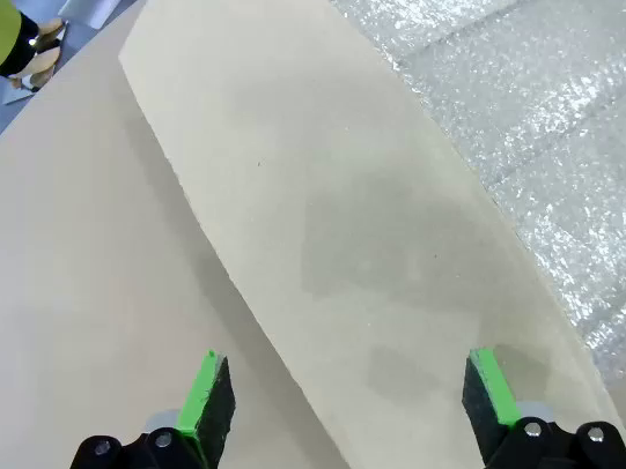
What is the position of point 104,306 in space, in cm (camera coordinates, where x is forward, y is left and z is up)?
(26.9, 14.7, -5.0)

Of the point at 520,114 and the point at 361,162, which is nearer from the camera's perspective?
the point at 361,162

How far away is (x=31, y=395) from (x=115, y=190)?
18.8 centimetres

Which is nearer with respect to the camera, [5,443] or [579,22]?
[579,22]

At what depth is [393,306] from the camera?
16.1cm

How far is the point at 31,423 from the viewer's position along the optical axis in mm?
272

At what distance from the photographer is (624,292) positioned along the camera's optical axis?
0.20 meters

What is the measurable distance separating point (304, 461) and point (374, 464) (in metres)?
0.07

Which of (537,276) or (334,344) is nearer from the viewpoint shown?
(537,276)

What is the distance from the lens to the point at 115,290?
0.880 feet

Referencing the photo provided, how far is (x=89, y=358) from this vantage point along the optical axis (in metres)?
0.27

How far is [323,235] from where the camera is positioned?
0.18m

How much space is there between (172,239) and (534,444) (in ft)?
0.78

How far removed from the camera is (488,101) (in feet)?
0.74

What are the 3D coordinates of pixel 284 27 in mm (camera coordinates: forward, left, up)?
(170, 13, 92)

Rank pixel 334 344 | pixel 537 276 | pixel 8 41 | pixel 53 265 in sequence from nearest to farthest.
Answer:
pixel 537 276, pixel 334 344, pixel 53 265, pixel 8 41

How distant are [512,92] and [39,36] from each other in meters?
1.81

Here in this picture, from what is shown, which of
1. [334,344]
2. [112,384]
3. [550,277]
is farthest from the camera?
[112,384]

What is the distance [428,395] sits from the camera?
0.16 m

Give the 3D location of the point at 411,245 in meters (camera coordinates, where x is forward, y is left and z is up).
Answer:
(0.153, -0.036, -0.004)

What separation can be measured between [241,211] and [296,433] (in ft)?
0.45

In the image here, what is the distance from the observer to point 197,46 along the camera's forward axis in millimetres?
205

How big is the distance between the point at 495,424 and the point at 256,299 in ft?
0.45
